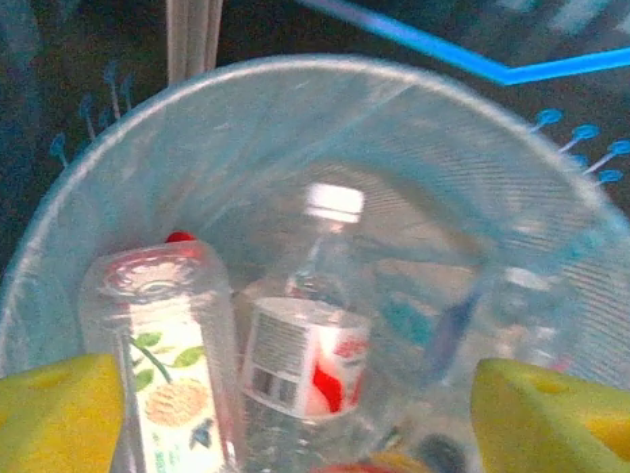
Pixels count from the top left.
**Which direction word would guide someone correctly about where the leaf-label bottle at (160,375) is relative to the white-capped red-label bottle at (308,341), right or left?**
left

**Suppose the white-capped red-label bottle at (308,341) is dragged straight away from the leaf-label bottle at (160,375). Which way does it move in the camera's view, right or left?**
right

